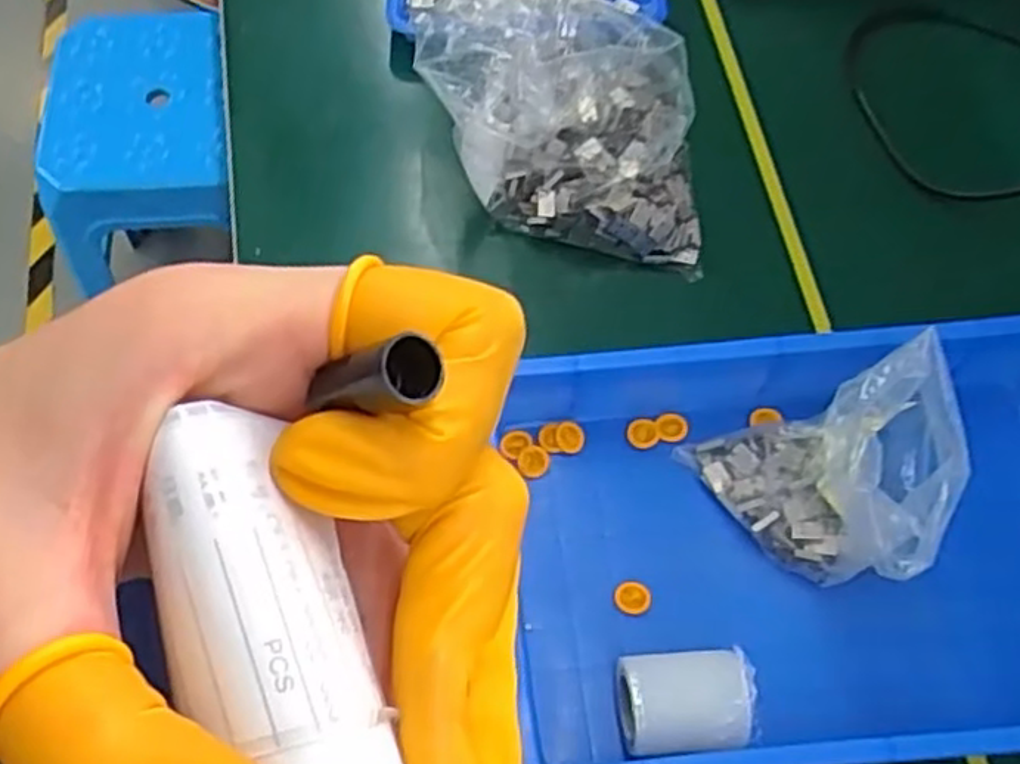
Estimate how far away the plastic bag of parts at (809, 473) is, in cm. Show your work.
Opposite edges: (678, 457), (937, 331)
Real size: about 15.9 cm
Size in the image = sqrt((937 - 678)^2 + (457 - 331)^2) = 288 px
Focal length: about 930 px
Distance = focal length * real size / size in the image = 930 * 15.9 / 288 = 51.3 cm
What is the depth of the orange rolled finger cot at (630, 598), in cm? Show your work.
Opposite edges: (612, 598), (651, 598)
Real size: about 2.3 cm
Size in the image = 651 - 612 = 39 px
Distance = focal length * real size / size in the image = 930 * 2.3 / 39 = 54.8 cm
